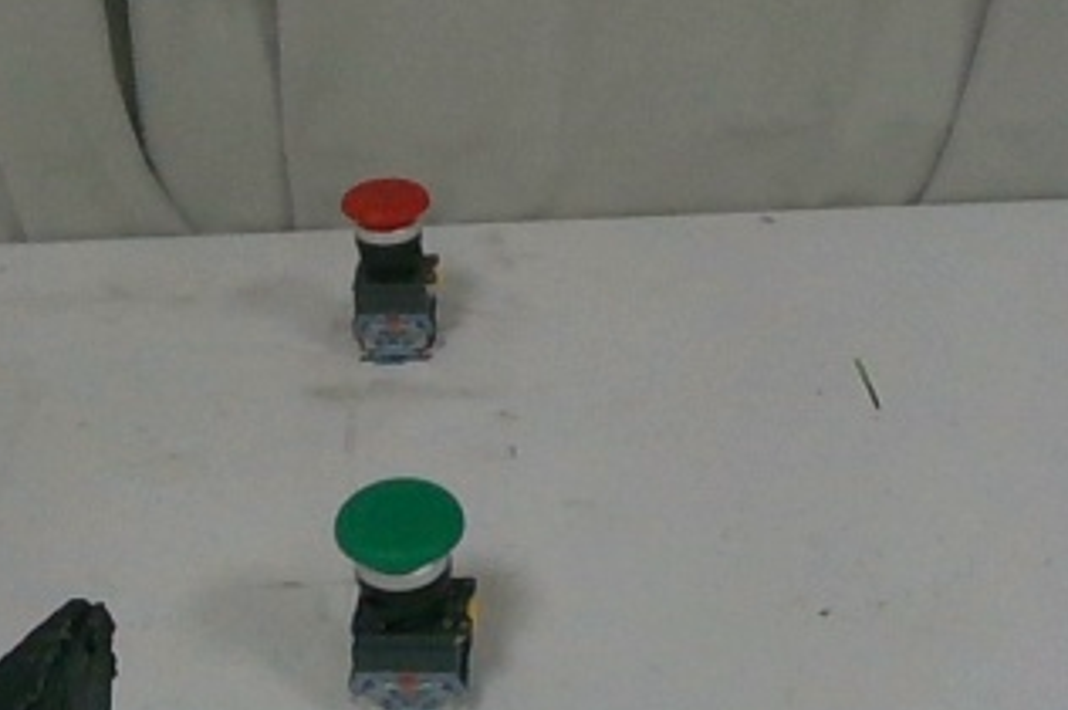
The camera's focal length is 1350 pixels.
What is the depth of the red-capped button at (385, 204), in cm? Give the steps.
Real span ≈ 3.6 cm
Opposite edges: (343, 204), (427, 204)
Span in the image = 427 - 343 = 84 px
Depth = focal length * real span / span in the image = 1350 * 3.6 / 84 = 57.9 cm
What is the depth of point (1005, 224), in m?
0.707
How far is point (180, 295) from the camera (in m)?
0.667
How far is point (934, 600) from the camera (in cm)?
46.9
